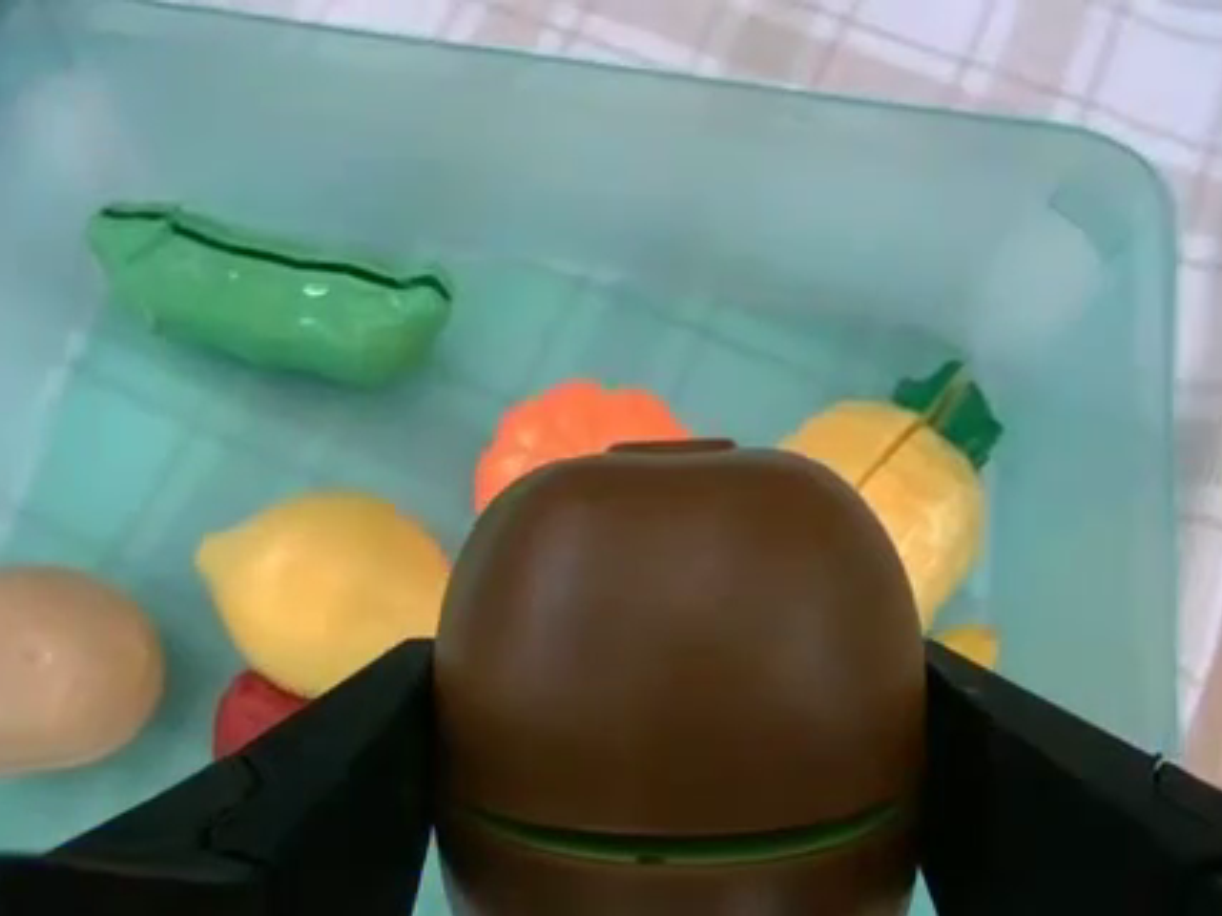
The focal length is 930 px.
**Question:** Can you estimate how wide the green pod actually is in inches? Tell me briefly.
**Answer:** The physical width of the green pod comes out to 1 in.

**Question:** Give me the longest visible dimension of the green pod. (Unit: inches) Tell me briefly.
**Answer:** The longest measurement of the green pod is around 3 in.

**Question:** camera to the tupperware distance pls
(Unit: inches) Tell me briefly.
**Answer:** The tupperware is at a depth of 9 in.

